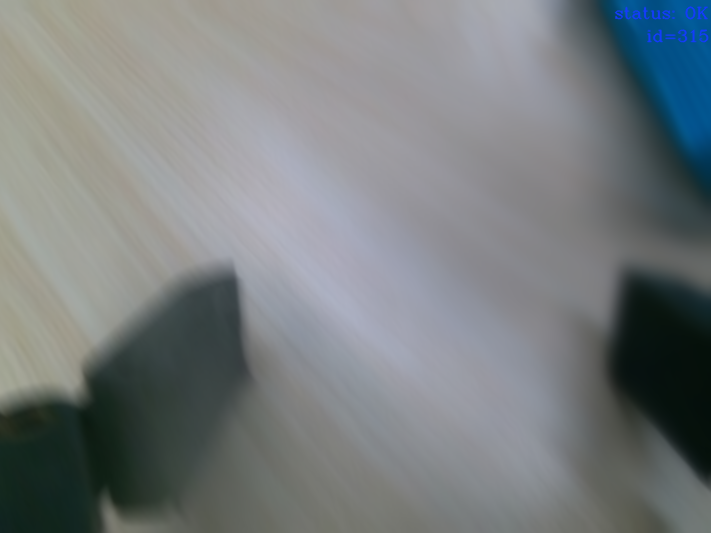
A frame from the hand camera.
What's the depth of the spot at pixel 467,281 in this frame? 11.1 cm
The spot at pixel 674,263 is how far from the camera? 10.9 cm
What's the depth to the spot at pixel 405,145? 13.2 cm
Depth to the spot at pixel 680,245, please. 11.1 cm
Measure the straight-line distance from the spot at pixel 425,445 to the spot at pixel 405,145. 7.8 cm
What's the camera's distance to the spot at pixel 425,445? 9.5 cm
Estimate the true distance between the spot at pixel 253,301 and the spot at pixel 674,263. 9.9 cm
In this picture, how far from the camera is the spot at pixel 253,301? 11.3 cm
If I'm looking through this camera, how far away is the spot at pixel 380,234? 11.9 cm
